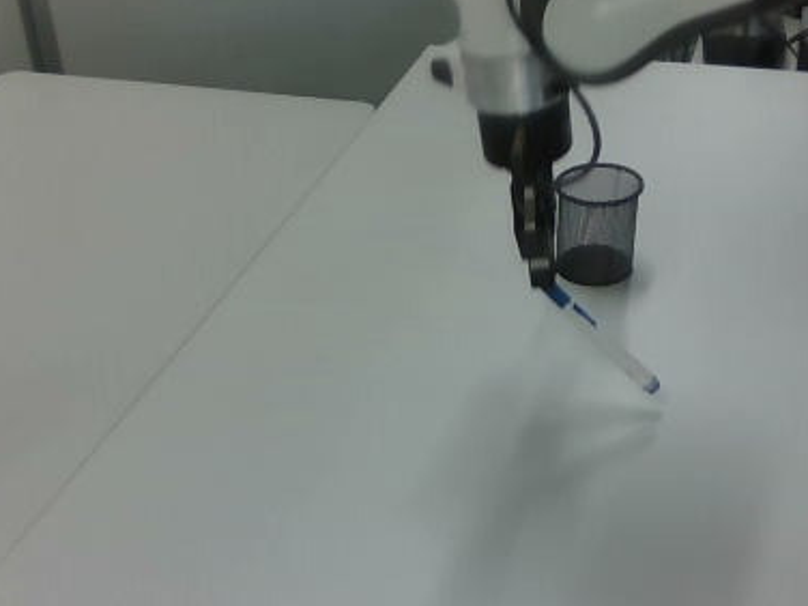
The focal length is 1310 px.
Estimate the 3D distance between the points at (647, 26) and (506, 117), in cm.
19.6
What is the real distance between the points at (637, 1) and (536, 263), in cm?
31.1
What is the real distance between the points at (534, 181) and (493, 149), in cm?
4.2
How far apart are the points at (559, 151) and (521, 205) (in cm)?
5.3
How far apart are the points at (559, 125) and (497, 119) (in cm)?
5.0
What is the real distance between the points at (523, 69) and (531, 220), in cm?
12.4
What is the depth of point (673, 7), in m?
0.85
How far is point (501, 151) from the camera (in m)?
1.05
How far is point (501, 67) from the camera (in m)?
1.00
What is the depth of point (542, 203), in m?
1.07
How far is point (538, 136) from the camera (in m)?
1.04
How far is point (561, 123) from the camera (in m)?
1.04
